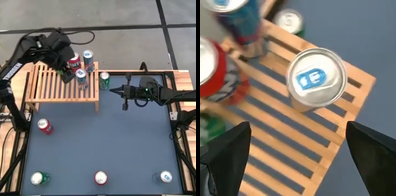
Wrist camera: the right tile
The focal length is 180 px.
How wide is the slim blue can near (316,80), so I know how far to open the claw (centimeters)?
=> I'd say 4.6 cm.
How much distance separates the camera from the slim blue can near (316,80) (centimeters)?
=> Roughly 13.5 cm from the viewpoint.
